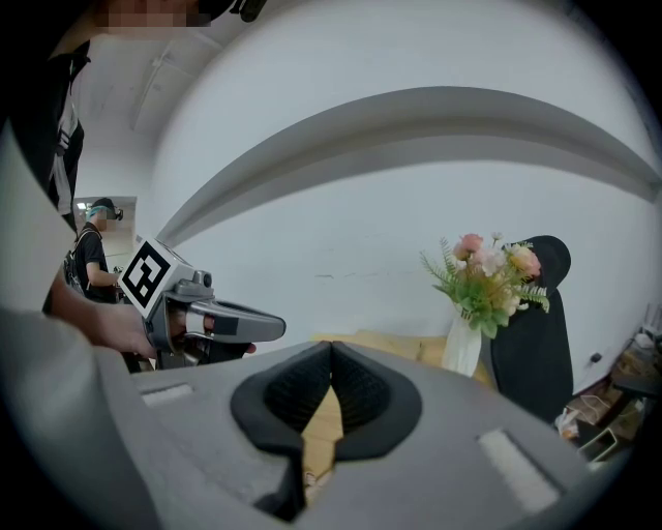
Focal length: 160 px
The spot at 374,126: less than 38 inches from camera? yes
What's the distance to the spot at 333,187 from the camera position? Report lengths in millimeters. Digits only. 535
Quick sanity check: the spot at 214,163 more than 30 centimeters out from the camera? yes
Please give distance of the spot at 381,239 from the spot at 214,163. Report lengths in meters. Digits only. 0.821
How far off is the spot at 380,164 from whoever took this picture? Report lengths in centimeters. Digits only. 46.1
